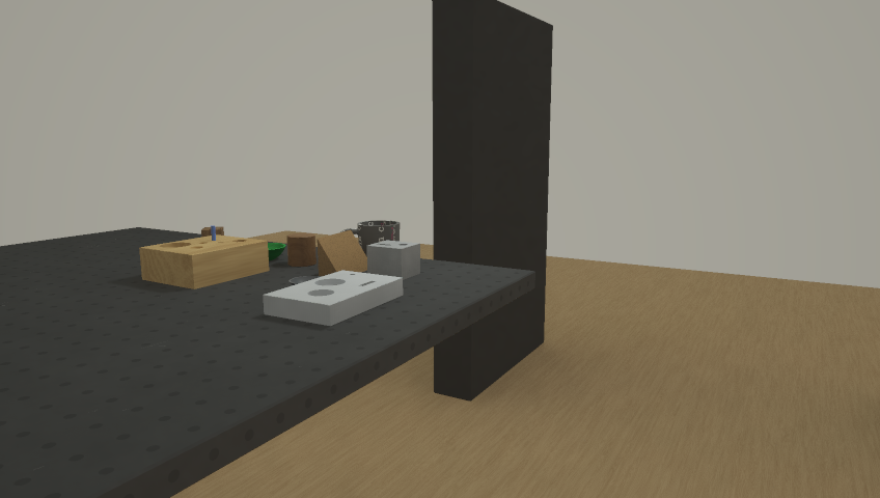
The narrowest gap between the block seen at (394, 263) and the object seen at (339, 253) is 2.3 cm.
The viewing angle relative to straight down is 80 degrees.
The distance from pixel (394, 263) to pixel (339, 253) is 9.6 cm.
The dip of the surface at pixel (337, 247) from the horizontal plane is 56 degrees.
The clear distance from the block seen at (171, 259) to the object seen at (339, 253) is 10.1 cm.
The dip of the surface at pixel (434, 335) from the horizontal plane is 90 degrees.
